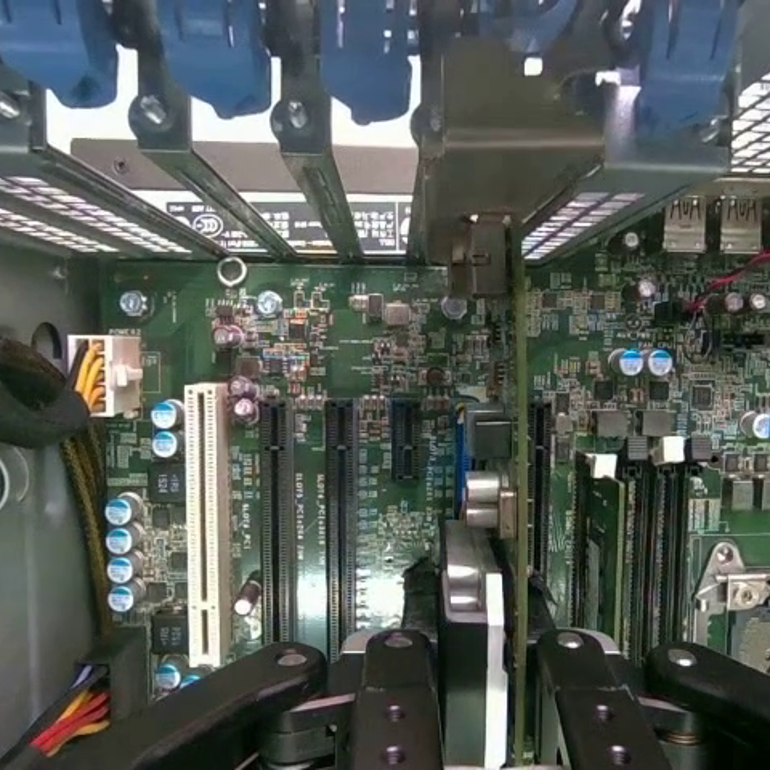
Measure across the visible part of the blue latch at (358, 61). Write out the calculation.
Real size ≈ 1.1 cm
Edge pixels: (321, 63), (407, 60)
Size in the image = sqrt((407 - 321)^2 + (63 - 60)^2) = 86 px
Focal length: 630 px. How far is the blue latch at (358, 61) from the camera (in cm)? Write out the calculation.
Distance = focal length * real size / size in the image = 630 * 1.1 / 86 = 8.1 cm
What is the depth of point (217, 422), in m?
0.188
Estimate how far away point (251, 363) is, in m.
0.197
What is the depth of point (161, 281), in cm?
19.5
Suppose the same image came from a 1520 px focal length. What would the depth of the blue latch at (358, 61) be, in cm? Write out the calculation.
Distance = focal length * real size / size in the image = 1520 * 1.1 / 86 = 19.4 cm
